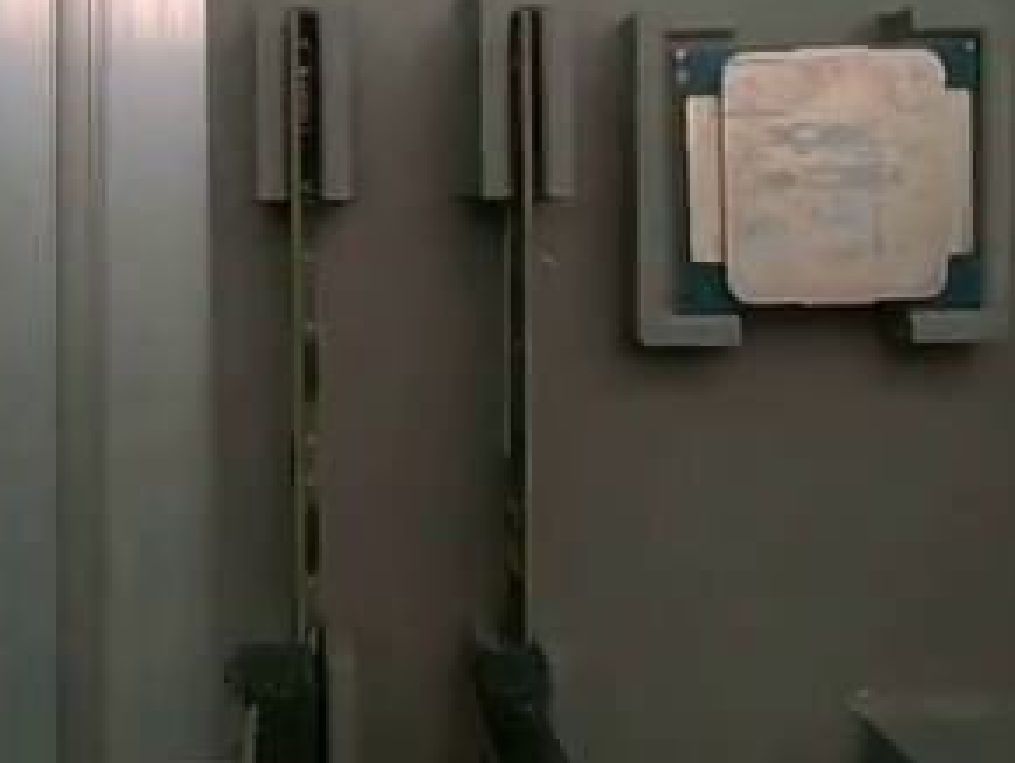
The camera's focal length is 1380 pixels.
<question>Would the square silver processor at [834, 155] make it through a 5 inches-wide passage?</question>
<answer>yes</answer>
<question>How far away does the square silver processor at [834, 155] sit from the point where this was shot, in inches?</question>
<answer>9.2</answer>
